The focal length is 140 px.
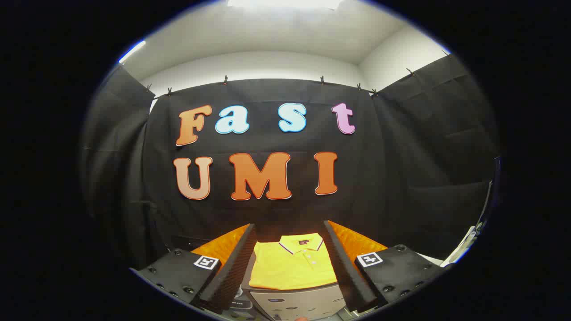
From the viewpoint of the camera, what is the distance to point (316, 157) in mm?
975

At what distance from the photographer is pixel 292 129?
0.971 m

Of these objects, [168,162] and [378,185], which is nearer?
[168,162]

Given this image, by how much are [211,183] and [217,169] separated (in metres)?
0.114

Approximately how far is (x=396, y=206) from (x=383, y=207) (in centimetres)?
14.2

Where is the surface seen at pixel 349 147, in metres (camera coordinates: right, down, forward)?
(0.464, -0.134, 1.044)

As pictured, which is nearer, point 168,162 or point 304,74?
point 168,162

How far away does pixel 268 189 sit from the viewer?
0.885 metres

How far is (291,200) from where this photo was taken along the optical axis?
2.969 ft

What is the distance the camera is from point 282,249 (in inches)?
18.47

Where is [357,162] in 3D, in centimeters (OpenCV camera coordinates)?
(52.7, -0.3, 103.8)

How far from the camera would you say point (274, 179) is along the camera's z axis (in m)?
0.898

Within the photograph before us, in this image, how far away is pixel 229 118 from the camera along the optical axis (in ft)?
2.943

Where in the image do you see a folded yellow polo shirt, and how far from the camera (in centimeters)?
(292, 267), 35.2 centimeters

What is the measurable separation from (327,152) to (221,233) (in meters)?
0.998

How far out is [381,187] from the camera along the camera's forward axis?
1.052 meters

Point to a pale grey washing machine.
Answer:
(296, 303)

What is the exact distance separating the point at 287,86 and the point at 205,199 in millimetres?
1152
